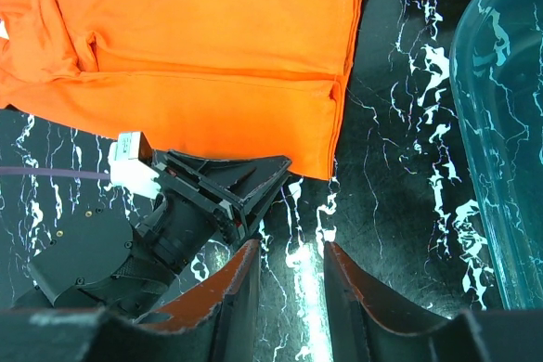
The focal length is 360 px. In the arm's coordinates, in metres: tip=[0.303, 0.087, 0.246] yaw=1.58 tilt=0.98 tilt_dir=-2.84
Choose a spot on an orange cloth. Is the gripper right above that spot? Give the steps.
Orange cloth: pixel (226, 67)
Going straight down, the gripper lands at: (386, 230)
Error right in the image ≈ -0.177 m
Error up in the image ≈ 0.191 m
Image right, in the arm's axes = (cos(yaw), sin(yaw)) = (cos(1.58), sin(1.58)) = (-0.009, 1.000)
Image up, in the arm's axes = (-sin(yaw), cos(yaw)) = (-1.000, -0.009)
Move = error right × image right + error up × image up = -0.177 × (-0.009, 1.000) + 0.191 × (-1.000, -0.009) = (-0.189, -0.179) m
Target = tip + move = (0.303, 0.087) + (-0.189, -0.179) = (0.114, -0.092) m
Length of the move = √((-0.189)² + (-0.179)²) = 0.260 m
Lined up (within 0.02 m)? 0.260 ≥ 0.02, so no
